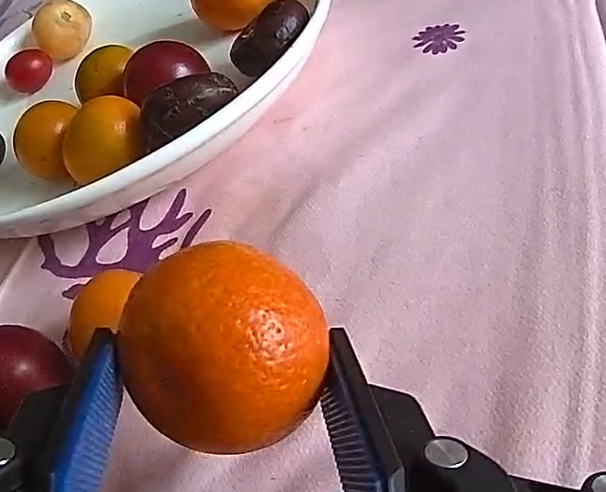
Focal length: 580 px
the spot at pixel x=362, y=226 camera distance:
20 cm
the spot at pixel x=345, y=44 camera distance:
28 cm
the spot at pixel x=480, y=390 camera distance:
15 cm
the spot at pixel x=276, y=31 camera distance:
23 cm
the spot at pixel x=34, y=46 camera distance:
36 cm
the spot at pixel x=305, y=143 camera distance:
24 cm
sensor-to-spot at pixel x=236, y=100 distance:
20 cm
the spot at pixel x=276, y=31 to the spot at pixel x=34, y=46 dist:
23 cm
